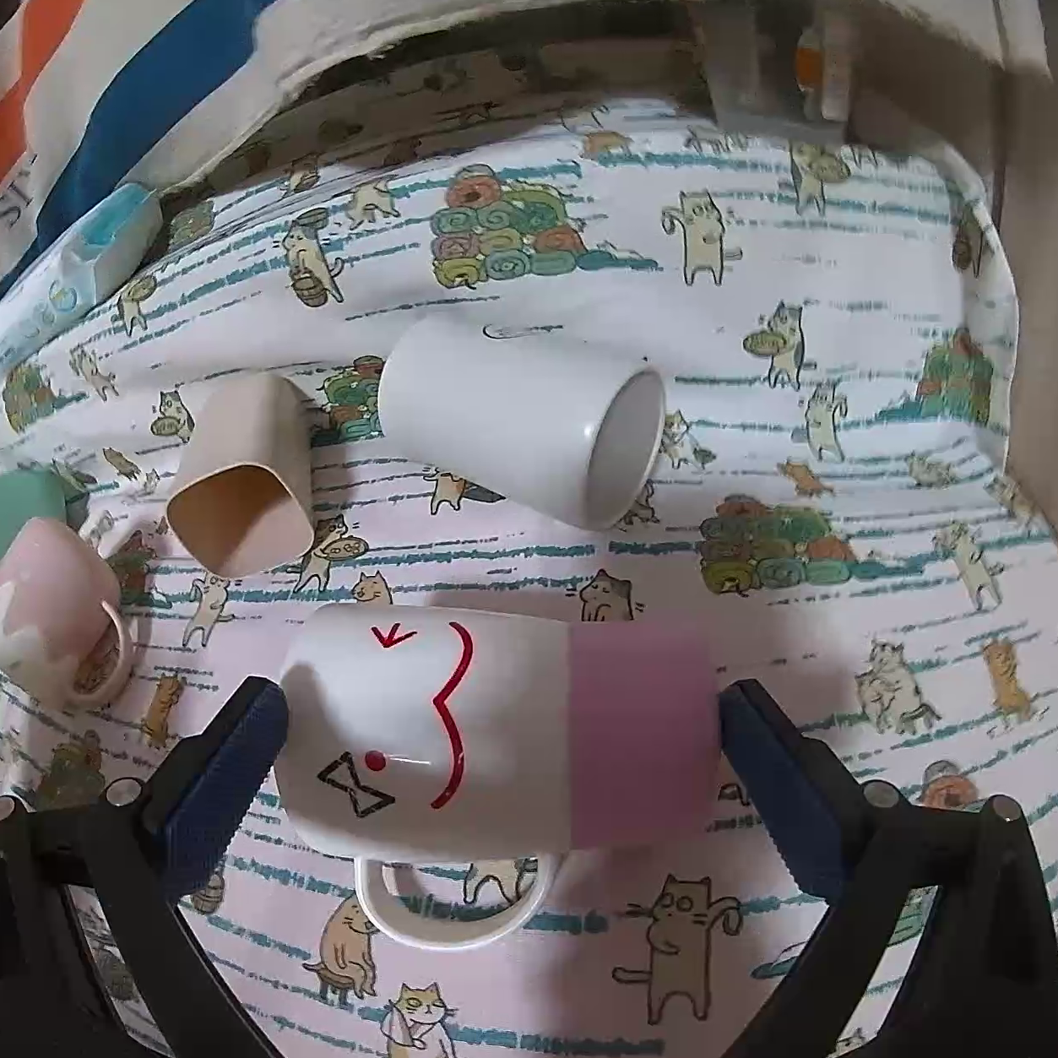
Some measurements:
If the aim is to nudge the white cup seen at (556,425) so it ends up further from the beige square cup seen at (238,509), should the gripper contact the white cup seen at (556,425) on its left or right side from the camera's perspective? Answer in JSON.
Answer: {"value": "left"}
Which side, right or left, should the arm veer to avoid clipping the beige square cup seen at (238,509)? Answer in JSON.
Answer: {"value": "right"}
